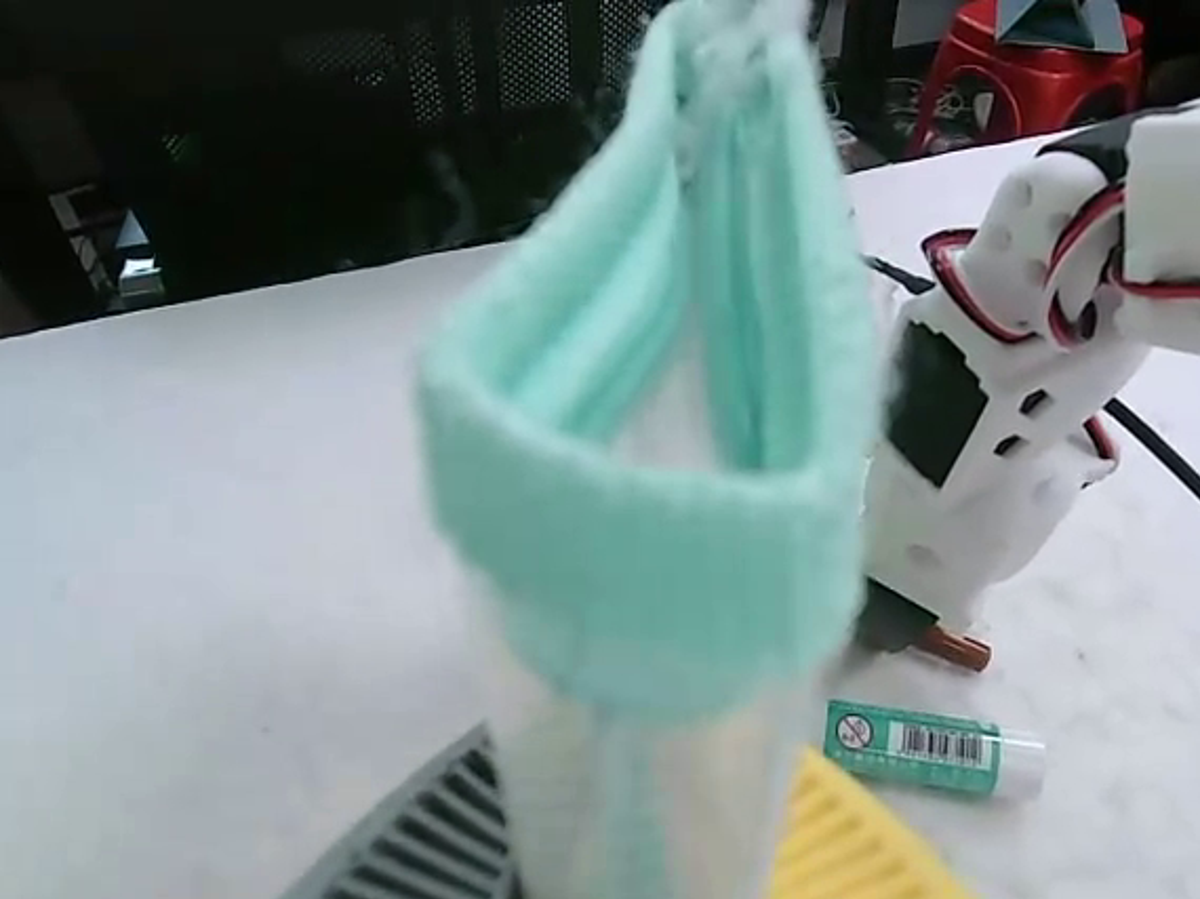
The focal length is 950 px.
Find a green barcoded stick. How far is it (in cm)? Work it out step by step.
Position in the image: (937, 752)
Edges: (823, 732), (1042, 771)
Size in pixels = √((1042 − 823)² + (771 − 732)²) = 222 px
Physical size ≈ 6.3 cm
Depth = focal length × physical size ÷ size in pixels = 950 × 6.3 ÷ 222 = 27.0 cm
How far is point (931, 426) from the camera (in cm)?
22.8
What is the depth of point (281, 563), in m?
0.322
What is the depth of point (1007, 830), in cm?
26.2
